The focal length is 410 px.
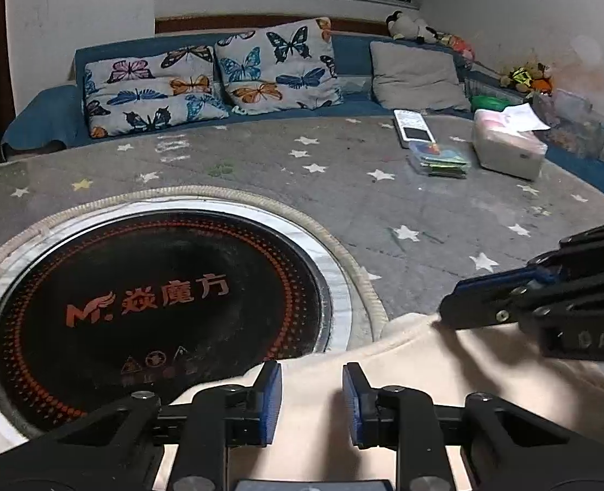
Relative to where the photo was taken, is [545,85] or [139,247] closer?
[139,247]

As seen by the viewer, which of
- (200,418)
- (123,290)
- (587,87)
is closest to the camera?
(200,418)

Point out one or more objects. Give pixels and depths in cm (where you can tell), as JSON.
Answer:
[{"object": "remote", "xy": [411, 130], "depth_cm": 55.2}, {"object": "blue sofa", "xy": [55, 119], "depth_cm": 114.2}, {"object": "small clear case", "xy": [438, 160]}, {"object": "cream garment", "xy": [446, 380], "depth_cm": 18.1}, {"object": "white tissue box", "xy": [509, 147], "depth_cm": 46.0}, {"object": "round black cooktop", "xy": [158, 293], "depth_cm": 25.4}]

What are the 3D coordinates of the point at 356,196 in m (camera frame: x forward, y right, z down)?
(0.381, 0.052, -0.047)

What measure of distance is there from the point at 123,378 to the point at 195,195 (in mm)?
210

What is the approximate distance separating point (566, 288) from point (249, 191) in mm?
295

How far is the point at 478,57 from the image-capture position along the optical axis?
240.4cm

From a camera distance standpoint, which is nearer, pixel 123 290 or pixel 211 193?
pixel 123 290

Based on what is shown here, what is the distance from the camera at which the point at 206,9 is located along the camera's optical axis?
2.119 meters

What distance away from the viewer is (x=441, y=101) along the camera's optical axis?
2.124m

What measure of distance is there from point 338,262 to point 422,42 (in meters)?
2.498

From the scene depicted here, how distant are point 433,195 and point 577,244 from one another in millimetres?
229

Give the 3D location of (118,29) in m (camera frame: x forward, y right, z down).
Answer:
(1.665, -0.919, -1.098)

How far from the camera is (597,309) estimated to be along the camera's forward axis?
11.3 centimetres

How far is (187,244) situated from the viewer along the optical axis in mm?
304

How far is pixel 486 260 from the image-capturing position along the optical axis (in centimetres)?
30.3

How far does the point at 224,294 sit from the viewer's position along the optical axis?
0.258 m

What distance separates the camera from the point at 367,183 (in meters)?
0.409
